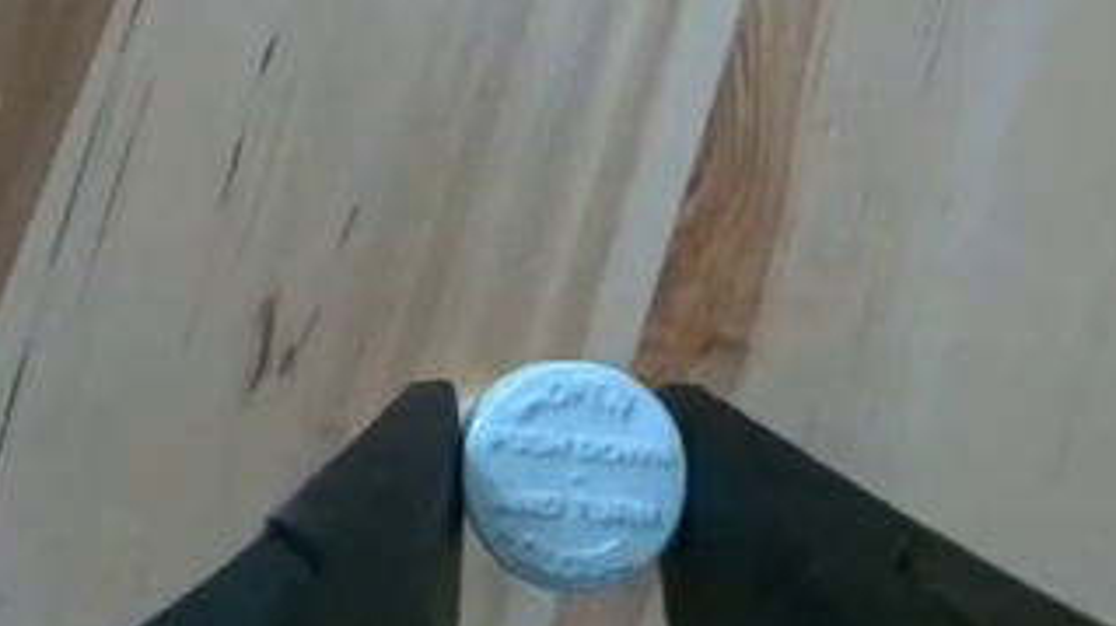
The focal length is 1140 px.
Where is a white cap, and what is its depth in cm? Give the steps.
Location: (571, 431)
Edge pixels: (573, 361), (573, 592)
Size in the image = 592 - 361 = 231 px
Real size ≈ 1.8 cm
Depth = focal length · real size / size in the image = 1140 · 1.8 / 231 = 8.9 cm
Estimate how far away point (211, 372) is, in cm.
16.1
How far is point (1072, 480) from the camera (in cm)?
16.9
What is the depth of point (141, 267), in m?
0.16
